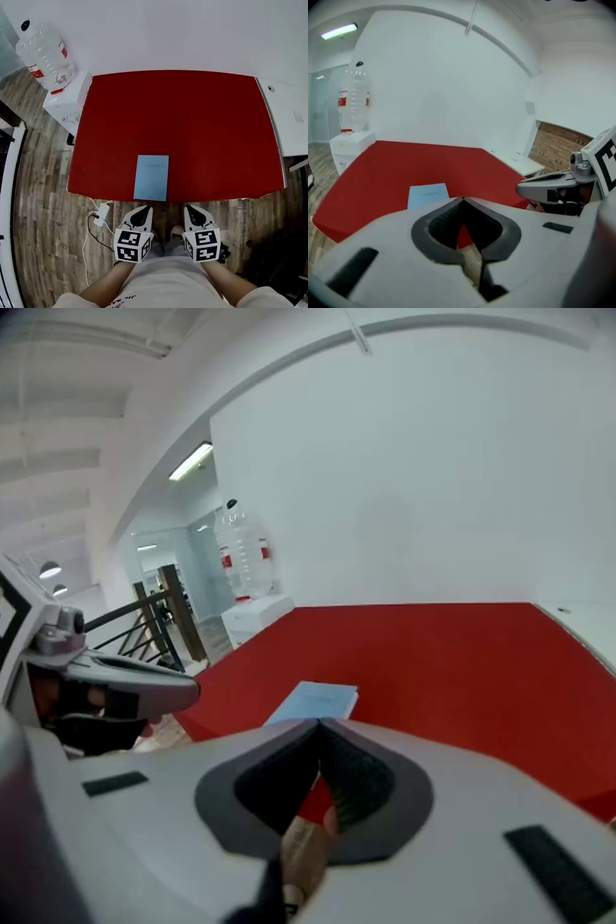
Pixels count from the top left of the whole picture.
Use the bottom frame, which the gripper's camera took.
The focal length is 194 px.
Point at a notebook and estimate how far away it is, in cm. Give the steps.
Location: (314, 701)
Opposite edges: (281, 703), (357, 697)
Span in pixels = sqrt((357 - 281)**2 + (703 - 697)**2) = 76 px
Physical span ~ 16.6 cm
Distance from the camera = focal length * physical span / span in pixels = 194 * 16.6 / 76 = 42.4 cm
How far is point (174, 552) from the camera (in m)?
4.321
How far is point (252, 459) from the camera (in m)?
0.871
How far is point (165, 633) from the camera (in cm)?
191.0
